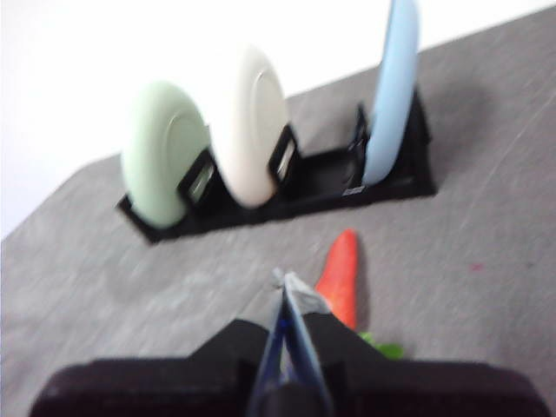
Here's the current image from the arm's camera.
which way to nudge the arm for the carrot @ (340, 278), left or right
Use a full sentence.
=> From the hand's current position, the carrot @ (340, 278) is to the right.
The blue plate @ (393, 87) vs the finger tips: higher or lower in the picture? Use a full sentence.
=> The blue plate @ (393, 87) is higher in the picture.
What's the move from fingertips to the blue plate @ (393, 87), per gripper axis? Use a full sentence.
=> Seen from the gripper's frame, the fingertips reach the blue plate @ (393, 87) by moving 9.0 cm right, 4.8 cm up and 22.2 cm forward.
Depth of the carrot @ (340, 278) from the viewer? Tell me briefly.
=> The carrot @ (340, 278) appears at a camera distance of 34.5 cm.
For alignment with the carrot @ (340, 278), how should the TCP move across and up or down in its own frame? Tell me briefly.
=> The gripper should go 5.0 cm right and 11.1 cm down.
